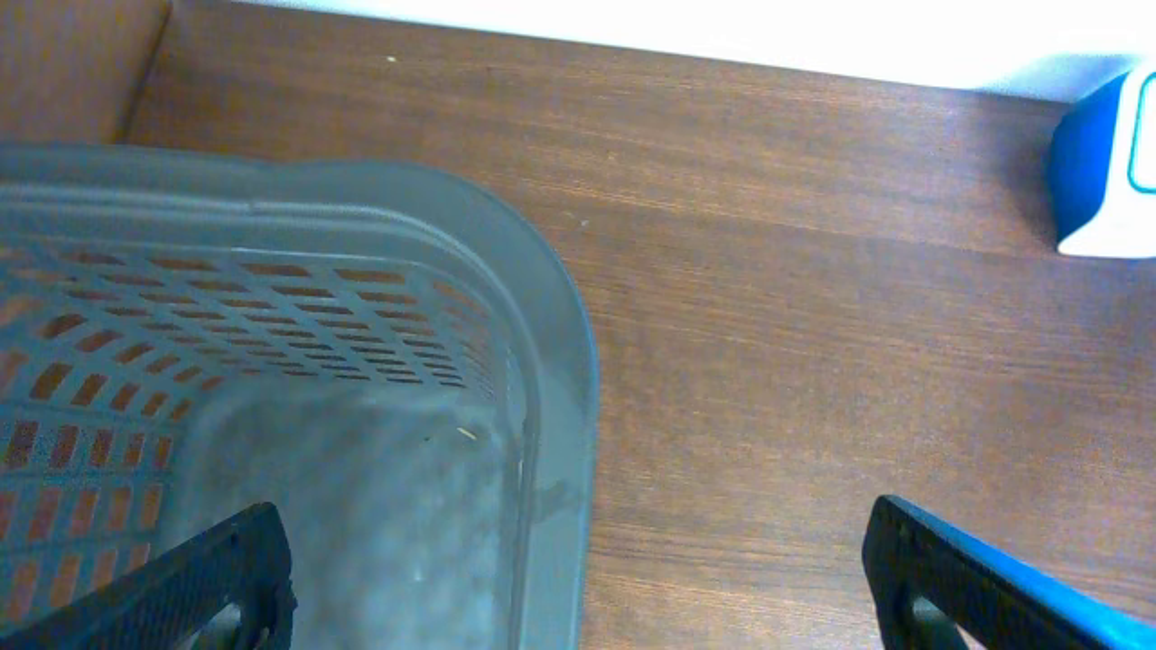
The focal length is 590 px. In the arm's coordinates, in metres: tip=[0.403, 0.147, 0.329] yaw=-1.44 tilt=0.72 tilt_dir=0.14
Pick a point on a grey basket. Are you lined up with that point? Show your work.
Grey basket: at (295, 331)
Going straight down, the gripper lands at: (576, 515)
Error right in the image ≈ -0.149 m
Error up in the image ≈ 0.083 m
Image right, in the arm's axes = (cos(yaw), sin(yaw)) = (cos(-1.44), sin(-1.44)) = (0.130, -0.991)
Image up, in the arm's axes = (-sin(yaw), cos(yaw)) = (0.991, 0.130)
Move = error right * image right + error up * image up = -0.149 * (0.130, -0.991) + 0.083 * (0.991, 0.130) = (0.063, 0.158) m
Goal = tip + move = (0.403, 0.147) + (0.063, 0.158) = (0.466, 0.305) m
Distance to move = sqrt(0.063^2 + 0.158^2) = 0.170 m
Lined up (within 0.02 m)? 0.170 >= 0.02, so no
